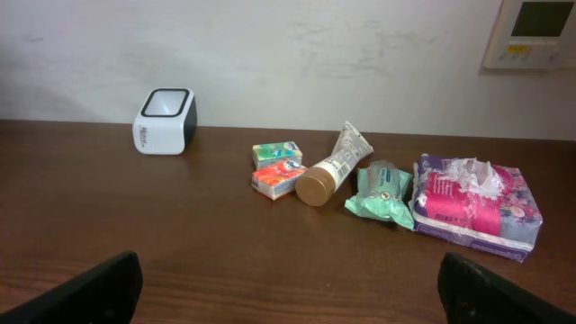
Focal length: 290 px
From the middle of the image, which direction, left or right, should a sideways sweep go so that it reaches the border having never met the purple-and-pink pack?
Left.
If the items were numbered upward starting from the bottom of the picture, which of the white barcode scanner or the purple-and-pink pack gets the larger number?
The white barcode scanner.
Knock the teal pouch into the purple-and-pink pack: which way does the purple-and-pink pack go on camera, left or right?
Right.
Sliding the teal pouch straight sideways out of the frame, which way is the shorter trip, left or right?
Right.
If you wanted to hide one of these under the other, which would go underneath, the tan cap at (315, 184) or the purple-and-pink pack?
The tan cap.
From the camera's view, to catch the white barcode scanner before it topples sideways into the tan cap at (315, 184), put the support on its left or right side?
Right.
